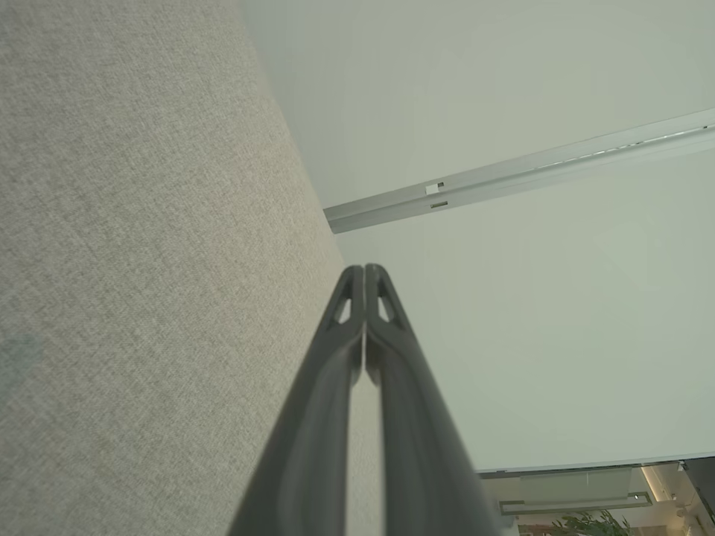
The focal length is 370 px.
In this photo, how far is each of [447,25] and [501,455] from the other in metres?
1.13

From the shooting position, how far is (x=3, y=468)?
0.365ft

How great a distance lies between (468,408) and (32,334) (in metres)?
1.09

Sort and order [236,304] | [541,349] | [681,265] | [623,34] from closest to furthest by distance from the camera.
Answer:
[236,304], [623,34], [681,265], [541,349]

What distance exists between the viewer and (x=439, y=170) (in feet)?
2.27

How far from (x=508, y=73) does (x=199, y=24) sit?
0.51m

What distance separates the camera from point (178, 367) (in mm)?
181

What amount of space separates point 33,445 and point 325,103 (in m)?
0.65

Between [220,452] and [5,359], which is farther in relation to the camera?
[220,452]

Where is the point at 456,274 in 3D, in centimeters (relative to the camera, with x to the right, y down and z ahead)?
(22.7, 1.3, 82.0)

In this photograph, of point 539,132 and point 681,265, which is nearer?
point 539,132

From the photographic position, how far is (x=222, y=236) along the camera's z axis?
22.9 cm

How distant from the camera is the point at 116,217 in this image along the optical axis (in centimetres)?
16.2

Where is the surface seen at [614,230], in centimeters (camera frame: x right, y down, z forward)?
(49.8, -7.3, 69.3)

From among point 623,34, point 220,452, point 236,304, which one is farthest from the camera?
point 623,34

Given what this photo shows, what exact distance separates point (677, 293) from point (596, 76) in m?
0.48

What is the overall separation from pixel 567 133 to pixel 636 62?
13.5 cm

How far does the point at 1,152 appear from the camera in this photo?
0.401 ft

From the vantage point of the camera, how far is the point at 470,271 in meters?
0.81

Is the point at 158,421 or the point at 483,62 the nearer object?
the point at 158,421

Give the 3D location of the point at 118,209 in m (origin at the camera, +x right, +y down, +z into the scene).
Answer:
(-0.110, -0.027, 0.163)

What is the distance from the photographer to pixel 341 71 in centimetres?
61.8

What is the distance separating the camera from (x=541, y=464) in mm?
1022
